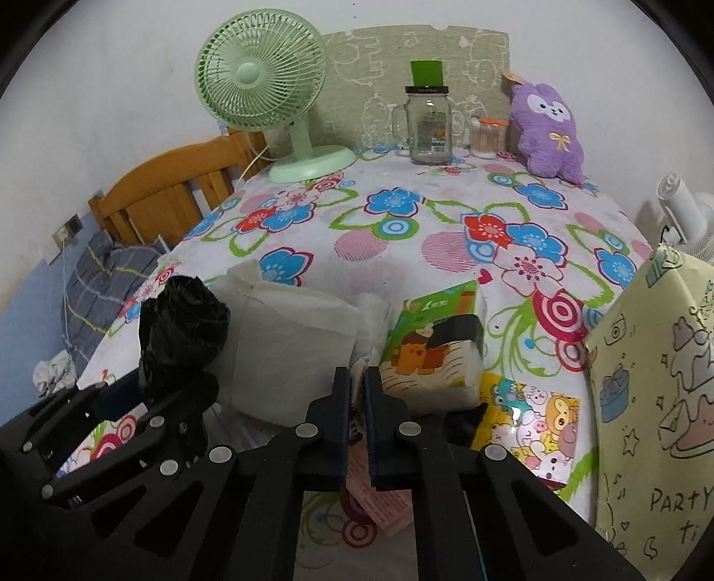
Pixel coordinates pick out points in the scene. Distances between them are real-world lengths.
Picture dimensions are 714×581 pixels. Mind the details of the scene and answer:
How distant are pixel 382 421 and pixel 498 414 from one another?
6.6 centimetres

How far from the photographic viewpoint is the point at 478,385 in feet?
0.36

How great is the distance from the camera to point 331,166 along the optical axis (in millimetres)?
436

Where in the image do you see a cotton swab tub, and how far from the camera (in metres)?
(484, 139), 0.394 metres

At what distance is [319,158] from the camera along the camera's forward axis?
449 mm

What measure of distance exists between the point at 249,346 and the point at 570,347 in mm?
206

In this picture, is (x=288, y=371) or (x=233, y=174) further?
(x=233, y=174)

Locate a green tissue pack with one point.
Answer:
[433, 358]

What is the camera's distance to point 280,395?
127mm

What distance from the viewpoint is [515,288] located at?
0.20 metres

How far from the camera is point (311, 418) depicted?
0.284 ft

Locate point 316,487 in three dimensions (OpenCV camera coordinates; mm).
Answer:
(-11, 51, 65)

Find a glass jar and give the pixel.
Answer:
[429, 125]

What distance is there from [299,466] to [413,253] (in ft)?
0.69

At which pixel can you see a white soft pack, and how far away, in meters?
[290, 353], 0.128 meters

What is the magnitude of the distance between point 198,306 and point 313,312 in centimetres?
5.6

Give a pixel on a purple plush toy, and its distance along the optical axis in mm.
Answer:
(549,134), 307 mm

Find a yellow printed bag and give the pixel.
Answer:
[661,380]

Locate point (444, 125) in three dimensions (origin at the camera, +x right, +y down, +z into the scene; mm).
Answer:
(141, -285, 349)

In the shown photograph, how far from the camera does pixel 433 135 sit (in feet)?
1.19

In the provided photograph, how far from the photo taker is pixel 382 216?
300mm

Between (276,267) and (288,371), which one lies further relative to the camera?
(276,267)
